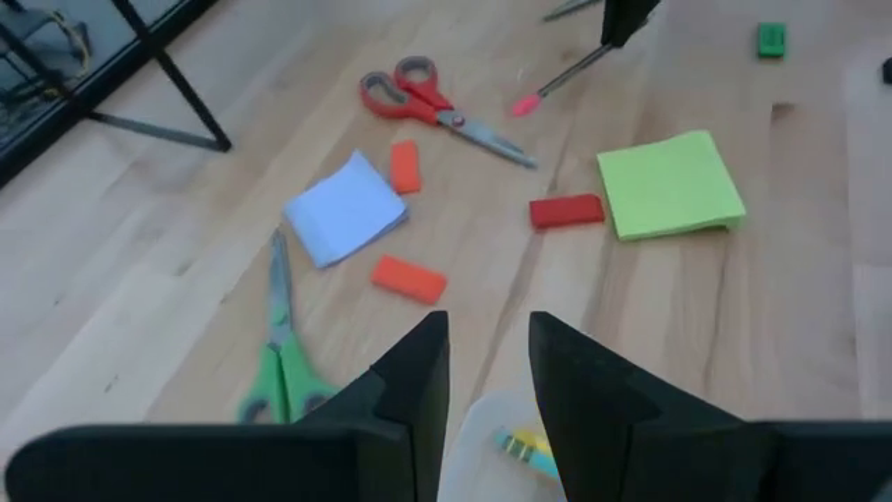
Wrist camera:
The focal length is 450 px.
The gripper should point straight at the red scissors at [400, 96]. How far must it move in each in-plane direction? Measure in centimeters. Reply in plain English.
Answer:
Adjust 6 centimetres left and 5 centimetres up.
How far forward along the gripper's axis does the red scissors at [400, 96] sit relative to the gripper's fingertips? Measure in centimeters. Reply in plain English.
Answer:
Roughly 34 centimetres.
